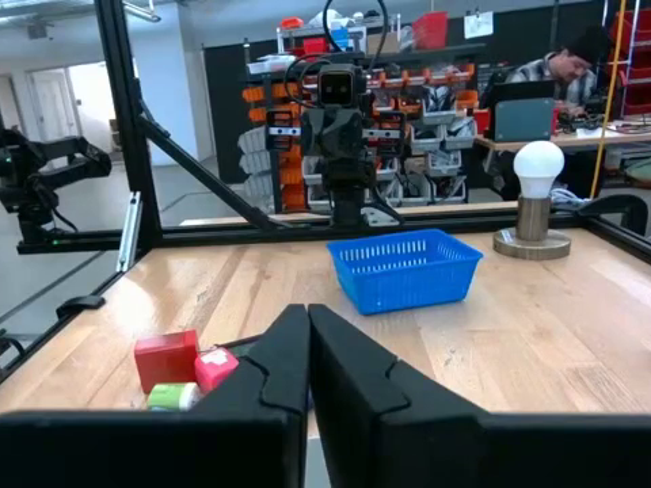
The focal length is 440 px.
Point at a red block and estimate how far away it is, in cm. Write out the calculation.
Location: (166, 353)
Edges: (138, 368), (196, 356)
Apparent size = sqrt((196 - 138)**2 + (368 - 356)**2) = 59 px
True size ~ 5.1 cm
Depth = focal length * true size / apparent size = 440 * 5.1 / 59 = 38.0 cm
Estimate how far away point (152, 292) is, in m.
0.619
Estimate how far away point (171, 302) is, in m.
0.579
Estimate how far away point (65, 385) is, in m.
0.424
